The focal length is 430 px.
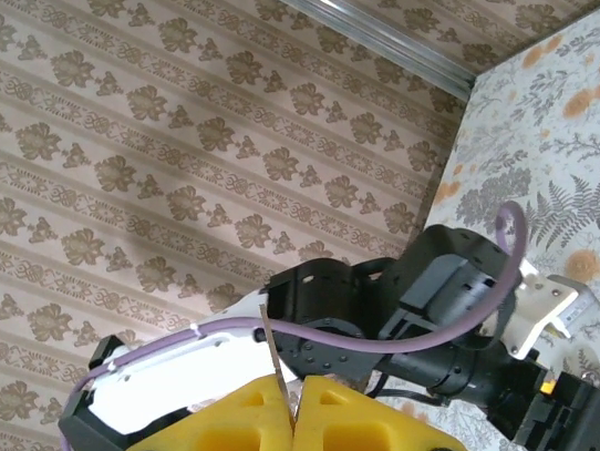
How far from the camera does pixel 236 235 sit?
2.693ft

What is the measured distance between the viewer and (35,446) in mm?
716

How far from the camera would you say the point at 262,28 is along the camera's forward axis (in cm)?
84.5

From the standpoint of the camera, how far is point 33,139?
73.0cm

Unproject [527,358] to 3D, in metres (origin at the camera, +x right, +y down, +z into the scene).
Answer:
(0.178, 0.104, 0.339)

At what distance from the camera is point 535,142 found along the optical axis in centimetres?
63.0

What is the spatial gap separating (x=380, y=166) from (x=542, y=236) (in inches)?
15.95

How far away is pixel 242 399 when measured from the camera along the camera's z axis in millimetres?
79

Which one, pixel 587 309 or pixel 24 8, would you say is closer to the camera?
pixel 587 309

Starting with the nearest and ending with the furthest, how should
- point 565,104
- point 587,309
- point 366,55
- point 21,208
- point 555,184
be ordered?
point 587,309 < point 555,184 < point 565,104 < point 21,208 < point 366,55

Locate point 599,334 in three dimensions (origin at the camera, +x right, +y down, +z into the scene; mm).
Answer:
(294, 107, 427)

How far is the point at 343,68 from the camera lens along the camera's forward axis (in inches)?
34.88

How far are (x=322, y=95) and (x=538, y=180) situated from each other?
442mm

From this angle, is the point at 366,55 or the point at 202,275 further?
the point at 366,55

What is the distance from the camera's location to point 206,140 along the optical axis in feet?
2.66

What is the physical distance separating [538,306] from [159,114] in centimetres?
68.8

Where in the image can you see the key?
[275,359]

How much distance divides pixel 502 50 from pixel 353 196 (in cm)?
38.9
